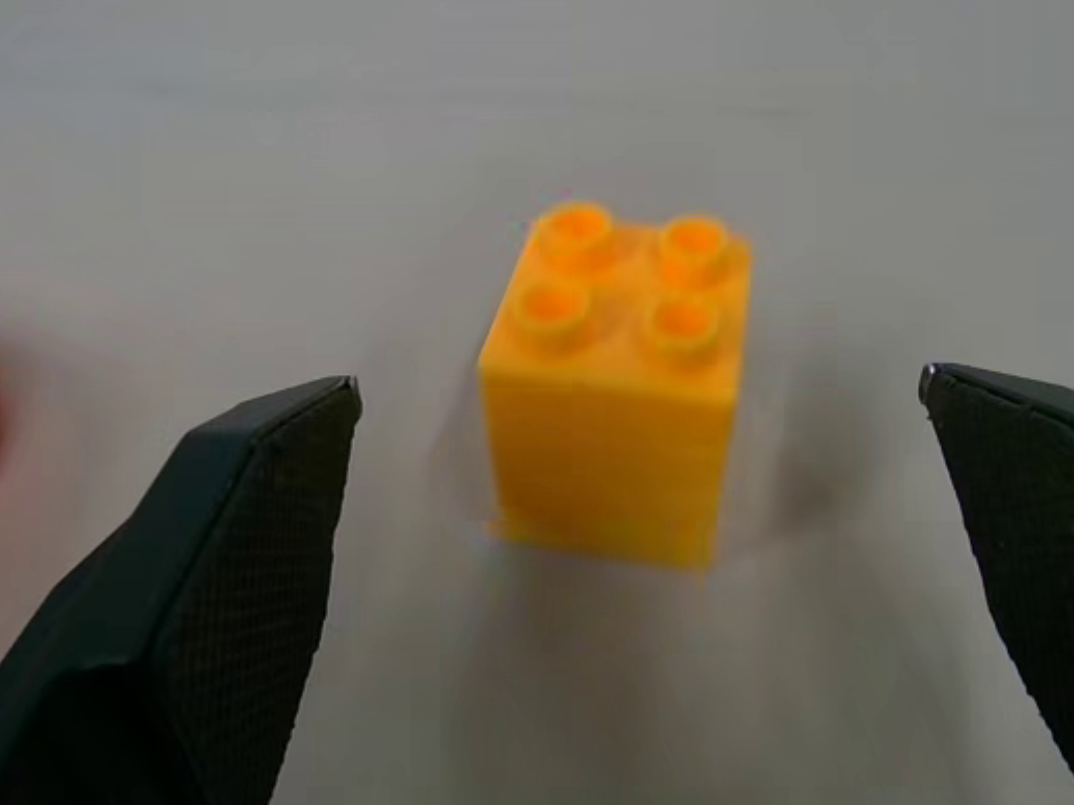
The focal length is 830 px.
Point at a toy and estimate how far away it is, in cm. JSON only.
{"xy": [610, 355], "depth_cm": 10.4}
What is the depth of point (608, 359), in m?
0.10
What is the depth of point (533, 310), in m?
0.11
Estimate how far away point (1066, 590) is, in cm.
7.2
